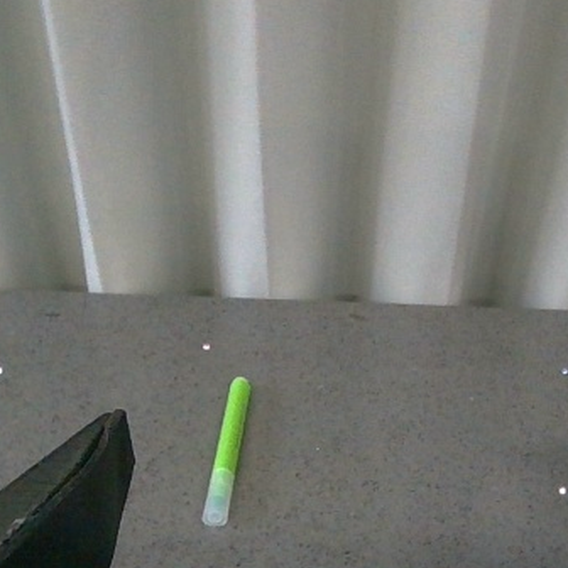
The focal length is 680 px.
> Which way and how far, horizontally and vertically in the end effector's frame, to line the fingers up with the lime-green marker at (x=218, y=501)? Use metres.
Left by 0.084 metres / down by 0.262 metres.
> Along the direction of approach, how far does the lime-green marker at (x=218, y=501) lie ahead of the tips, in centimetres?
Approximately 23.4 centimetres.
